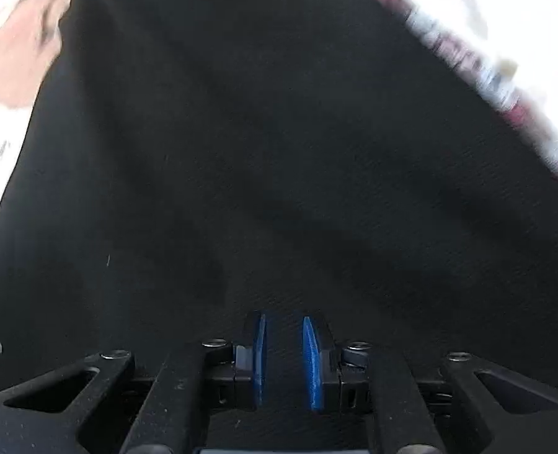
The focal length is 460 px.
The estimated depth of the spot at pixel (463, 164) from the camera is 8.1 in.
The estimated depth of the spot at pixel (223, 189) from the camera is 9.5 in.
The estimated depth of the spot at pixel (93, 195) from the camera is 10.0 in.
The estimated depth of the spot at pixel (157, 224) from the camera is 9.5 in.
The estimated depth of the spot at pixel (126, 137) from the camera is 10.5 in.
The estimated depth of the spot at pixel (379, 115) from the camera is 9.3 in.
